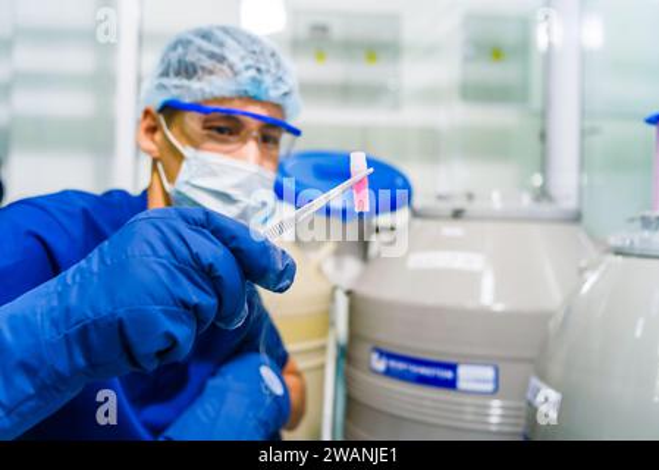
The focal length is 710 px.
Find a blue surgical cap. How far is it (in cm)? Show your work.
Position in the image: (222, 69)
Endpoints: (156, 66), (294, 75)
Apparent size = √((294 - 156)² + (75 - 66)²) = 138 px
True size ≈ 21.1 cm
Depth = focal length × true size / apparent size = 710 × 21.1 / 138 = 108.6 cm
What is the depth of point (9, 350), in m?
0.762
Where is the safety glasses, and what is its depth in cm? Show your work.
Position in the image: (239, 128)
Endpoints: (160, 107), (294, 143)
Apparent size = √((294 - 160)² + (143 - 107)²) = 139 px
True size ≈ 20.3 cm
Depth = focal length × true size / apparent size = 710 × 20.3 / 139 = 103.7 cm
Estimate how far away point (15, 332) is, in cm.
77.0
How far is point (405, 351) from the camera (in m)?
1.266
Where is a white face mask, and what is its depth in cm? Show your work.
Position in the image: (222, 184)
Endpoints: (159, 163), (273, 207)
Apparent size = √((273 - 159)² + (207 - 163)²) = 122 px
True size ≈ 17.4 cm
Depth = focal length × true size / apparent size = 710 × 17.4 / 122 = 101.3 cm
